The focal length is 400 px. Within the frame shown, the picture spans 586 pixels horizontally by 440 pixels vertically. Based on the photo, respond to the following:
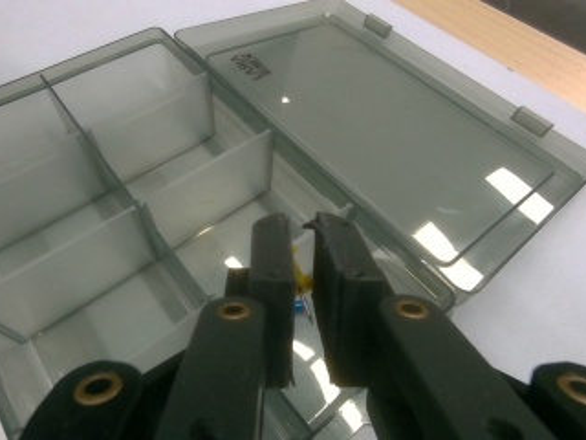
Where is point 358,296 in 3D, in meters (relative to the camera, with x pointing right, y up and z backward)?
(0.012, -0.014, -0.075)

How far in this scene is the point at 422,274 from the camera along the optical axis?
0.139 metres

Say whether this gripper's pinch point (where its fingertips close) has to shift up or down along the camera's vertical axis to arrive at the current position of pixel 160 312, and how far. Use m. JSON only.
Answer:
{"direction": "down", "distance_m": 0.032}

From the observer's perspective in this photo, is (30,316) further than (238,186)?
No

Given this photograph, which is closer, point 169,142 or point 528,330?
point 528,330

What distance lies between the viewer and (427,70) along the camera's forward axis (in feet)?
0.845

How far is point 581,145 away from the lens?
22.6 cm

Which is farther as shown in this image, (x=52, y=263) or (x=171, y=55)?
(x=171, y=55)

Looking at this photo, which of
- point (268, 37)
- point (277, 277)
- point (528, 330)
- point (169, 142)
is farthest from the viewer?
point (268, 37)

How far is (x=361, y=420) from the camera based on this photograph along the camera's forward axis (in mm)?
148

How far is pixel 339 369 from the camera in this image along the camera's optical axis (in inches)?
3.16

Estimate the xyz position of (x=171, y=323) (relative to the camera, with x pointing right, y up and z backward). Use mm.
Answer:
(-50, -43, -161)

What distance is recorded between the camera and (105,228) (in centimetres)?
13.7

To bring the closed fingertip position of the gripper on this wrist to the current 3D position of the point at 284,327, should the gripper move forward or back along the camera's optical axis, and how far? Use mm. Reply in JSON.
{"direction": "back", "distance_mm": 36}

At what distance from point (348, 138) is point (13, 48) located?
0.226 metres

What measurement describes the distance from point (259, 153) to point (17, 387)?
13.2cm

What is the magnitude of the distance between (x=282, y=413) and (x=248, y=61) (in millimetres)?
201

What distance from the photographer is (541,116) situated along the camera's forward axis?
0.228 metres

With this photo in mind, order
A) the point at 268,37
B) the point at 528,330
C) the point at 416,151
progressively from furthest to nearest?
the point at 268,37 > the point at 416,151 > the point at 528,330

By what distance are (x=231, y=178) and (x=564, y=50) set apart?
299 millimetres

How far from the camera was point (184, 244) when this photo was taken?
18.0 cm

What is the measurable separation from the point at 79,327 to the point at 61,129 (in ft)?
0.353

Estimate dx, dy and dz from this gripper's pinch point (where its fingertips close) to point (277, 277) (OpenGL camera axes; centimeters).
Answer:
(-0.4, -0.4, 3.8)

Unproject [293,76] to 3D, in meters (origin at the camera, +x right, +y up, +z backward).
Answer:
(0.000, 0.089, -0.246)

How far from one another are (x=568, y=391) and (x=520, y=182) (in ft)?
0.593

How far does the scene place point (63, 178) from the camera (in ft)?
0.553

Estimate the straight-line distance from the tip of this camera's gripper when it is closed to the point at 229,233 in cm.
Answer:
7.9
